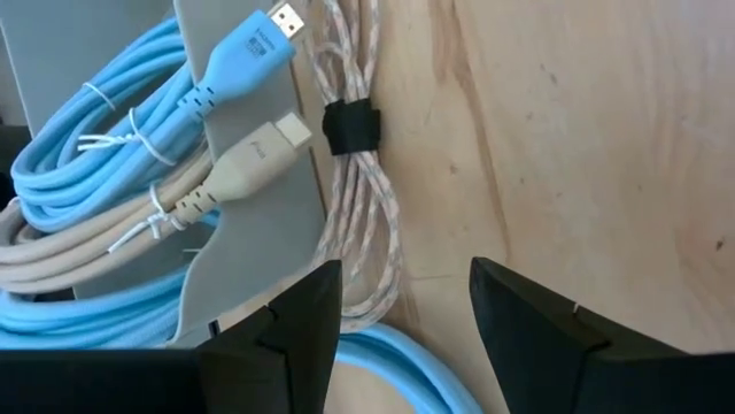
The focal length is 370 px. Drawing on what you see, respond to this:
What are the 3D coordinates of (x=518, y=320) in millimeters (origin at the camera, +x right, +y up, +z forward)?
(31, -23, 77)

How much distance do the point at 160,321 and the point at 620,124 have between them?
16.7 centimetres

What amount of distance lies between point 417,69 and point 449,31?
18mm

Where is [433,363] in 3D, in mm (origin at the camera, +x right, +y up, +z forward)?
(26, -62, 149)

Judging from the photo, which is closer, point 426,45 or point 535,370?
point 535,370

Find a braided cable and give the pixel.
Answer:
[365,219]

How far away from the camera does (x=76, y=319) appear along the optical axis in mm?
134

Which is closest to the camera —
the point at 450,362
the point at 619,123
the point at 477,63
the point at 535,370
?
the point at 535,370

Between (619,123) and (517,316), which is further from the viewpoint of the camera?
(619,123)

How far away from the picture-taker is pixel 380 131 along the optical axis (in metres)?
0.162

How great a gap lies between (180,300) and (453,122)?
117 mm

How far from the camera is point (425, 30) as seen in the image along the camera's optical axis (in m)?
0.141

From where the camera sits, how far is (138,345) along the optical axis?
13.6cm

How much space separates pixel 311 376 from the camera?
7.2cm

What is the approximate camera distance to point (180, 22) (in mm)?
134

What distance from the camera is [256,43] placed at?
13.2cm

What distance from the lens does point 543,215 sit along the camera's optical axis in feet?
0.412

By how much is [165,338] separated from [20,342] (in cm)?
5.3
